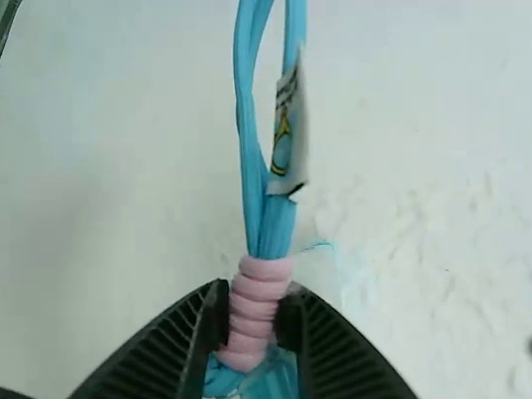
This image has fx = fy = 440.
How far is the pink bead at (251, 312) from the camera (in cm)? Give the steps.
Real size ≈ 3.5 cm
Edges: (234, 369), (268, 260)
Size in pixels = √((268 − 234)² + (369 − 260)²) = 114 px
Depth = focal length × real size / size in pixels = 440 × 3.5 / 114 = 13.5 cm
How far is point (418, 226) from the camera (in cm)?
31.0
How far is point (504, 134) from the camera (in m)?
0.30
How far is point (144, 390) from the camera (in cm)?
8.9
